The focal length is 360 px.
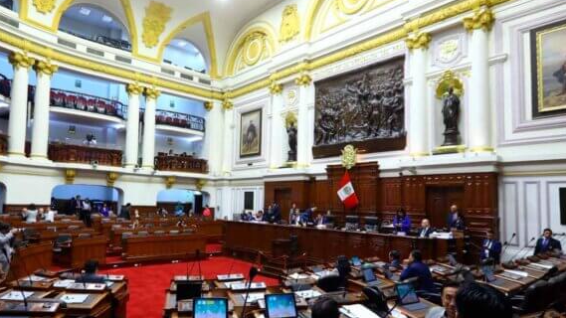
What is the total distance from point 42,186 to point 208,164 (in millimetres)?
7457

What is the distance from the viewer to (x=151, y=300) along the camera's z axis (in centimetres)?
577

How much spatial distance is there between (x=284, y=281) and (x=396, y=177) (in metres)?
7.09

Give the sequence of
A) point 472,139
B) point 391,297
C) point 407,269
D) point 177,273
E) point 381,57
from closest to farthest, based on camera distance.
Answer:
point 391,297 < point 407,269 < point 177,273 < point 472,139 < point 381,57

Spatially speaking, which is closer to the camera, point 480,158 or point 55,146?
point 480,158

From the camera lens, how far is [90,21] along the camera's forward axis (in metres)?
18.7

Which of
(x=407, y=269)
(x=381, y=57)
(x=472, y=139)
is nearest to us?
(x=407, y=269)

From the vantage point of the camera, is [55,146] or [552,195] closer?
[552,195]

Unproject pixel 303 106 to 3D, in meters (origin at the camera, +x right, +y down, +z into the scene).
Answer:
(0.73, -1.97, 13.87)

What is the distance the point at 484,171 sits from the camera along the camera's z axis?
29.7 ft

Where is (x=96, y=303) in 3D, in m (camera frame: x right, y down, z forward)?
(-1.82, 1.41, 3.25)

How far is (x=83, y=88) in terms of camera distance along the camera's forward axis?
1786cm

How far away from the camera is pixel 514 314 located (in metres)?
2.84

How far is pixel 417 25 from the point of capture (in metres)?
10.8

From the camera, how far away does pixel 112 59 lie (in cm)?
1514

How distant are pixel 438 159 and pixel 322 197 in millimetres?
4086

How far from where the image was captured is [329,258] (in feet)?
29.5

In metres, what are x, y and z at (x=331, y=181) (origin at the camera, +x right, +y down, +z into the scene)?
(1.61, 0.79, 12.36)

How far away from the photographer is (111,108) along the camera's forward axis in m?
16.4

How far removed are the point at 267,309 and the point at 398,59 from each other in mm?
10272

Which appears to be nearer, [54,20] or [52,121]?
[54,20]

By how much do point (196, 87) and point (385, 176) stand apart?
35.0 feet

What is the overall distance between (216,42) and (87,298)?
1651cm
